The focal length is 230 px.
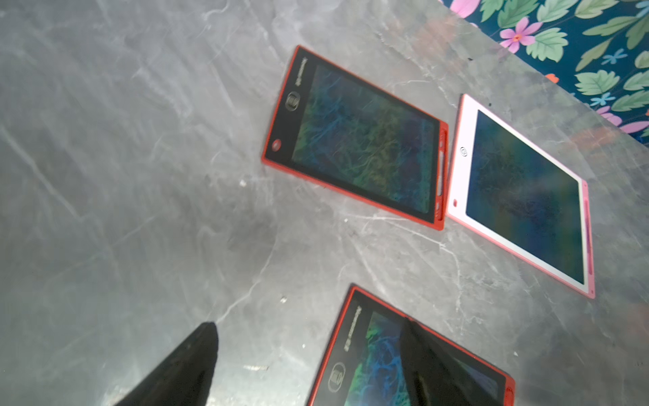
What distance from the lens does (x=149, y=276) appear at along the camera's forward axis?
171 millimetres

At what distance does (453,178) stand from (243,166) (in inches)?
10.19

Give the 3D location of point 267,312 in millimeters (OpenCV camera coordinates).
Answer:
(-41, 87, 192)

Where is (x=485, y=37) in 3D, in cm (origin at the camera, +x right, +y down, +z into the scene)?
(30.2, -27.7, 40.3)

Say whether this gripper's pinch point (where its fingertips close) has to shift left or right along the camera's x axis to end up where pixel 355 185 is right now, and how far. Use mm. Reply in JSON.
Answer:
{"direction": "right", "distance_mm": 42}

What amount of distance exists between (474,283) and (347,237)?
0.172 meters

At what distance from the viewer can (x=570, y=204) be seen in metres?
0.366

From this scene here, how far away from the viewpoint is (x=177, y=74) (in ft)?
0.695

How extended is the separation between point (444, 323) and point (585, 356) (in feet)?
0.786

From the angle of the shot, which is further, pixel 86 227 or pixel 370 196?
pixel 370 196

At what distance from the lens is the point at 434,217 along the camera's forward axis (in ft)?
0.886

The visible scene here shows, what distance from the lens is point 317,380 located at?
0.628ft

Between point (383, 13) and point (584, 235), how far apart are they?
17.74 inches

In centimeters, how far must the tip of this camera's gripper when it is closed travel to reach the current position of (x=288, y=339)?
11.5

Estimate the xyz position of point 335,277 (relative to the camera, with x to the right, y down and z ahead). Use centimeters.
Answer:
(1.9, 6.7, 21.8)

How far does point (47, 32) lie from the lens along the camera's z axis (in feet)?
0.610

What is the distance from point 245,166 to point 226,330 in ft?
0.430

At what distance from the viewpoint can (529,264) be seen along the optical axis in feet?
1.013

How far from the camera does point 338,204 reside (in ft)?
0.777

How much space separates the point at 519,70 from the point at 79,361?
0.670 meters

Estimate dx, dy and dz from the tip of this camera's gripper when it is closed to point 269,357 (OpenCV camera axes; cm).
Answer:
(-3.8, 6.7, 8.9)

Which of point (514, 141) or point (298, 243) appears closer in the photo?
point (298, 243)

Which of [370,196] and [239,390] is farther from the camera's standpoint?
[370,196]

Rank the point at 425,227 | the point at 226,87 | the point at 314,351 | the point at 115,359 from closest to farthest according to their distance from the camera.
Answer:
the point at 115,359, the point at 314,351, the point at 226,87, the point at 425,227

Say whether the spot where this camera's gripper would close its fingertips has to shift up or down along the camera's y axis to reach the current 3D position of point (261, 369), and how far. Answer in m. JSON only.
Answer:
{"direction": "down", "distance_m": 0.074}

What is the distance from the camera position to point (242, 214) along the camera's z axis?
0.667 ft

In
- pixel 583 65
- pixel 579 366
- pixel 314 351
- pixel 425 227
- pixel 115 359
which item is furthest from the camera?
pixel 583 65
